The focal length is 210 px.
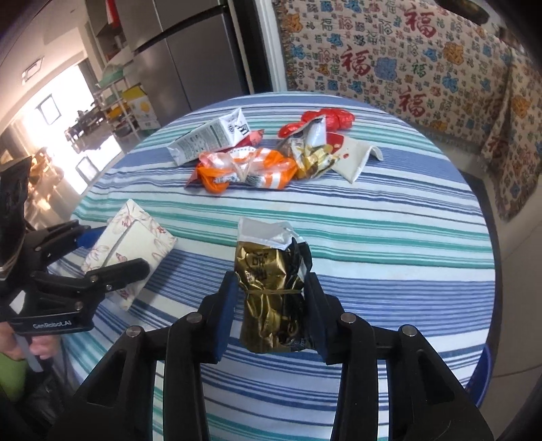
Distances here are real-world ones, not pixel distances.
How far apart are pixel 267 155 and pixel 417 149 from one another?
24.4 cm

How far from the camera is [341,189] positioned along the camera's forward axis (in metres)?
0.222

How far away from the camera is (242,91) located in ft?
2.833

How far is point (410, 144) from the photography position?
0.857ft

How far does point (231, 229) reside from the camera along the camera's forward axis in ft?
0.693

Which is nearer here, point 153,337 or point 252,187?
point 153,337

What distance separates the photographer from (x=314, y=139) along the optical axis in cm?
20.8

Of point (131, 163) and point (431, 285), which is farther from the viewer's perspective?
point (131, 163)

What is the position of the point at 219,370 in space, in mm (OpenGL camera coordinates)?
(-40, -116, -132)

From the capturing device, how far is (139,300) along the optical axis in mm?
175

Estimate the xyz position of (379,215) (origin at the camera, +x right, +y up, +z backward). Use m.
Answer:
(0.114, 0.009, -0.195)

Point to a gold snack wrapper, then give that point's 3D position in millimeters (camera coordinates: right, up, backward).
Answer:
(271, 288), at (1, -34, -105)

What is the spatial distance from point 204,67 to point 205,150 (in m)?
0.934

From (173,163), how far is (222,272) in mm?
222

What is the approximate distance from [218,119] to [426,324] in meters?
0.287

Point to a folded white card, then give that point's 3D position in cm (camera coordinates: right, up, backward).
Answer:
(356, 159), at (10.2, 7.5, -22.3)

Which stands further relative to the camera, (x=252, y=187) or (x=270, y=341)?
(x=252, y=187)

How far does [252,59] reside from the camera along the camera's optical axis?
2.247 feet

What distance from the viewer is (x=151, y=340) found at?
0.064 m
